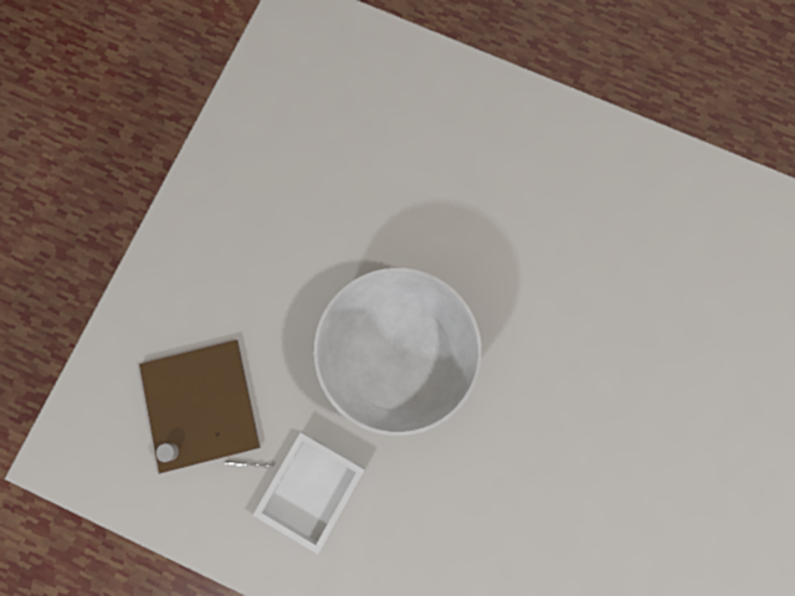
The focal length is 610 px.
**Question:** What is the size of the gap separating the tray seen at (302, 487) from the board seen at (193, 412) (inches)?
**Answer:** about 1.5 inches

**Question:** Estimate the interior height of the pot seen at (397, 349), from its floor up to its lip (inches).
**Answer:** about 3.2 inches

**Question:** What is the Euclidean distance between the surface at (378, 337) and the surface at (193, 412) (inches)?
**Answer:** about 10.5 inches

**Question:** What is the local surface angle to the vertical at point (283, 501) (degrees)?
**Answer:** about 90 degrees

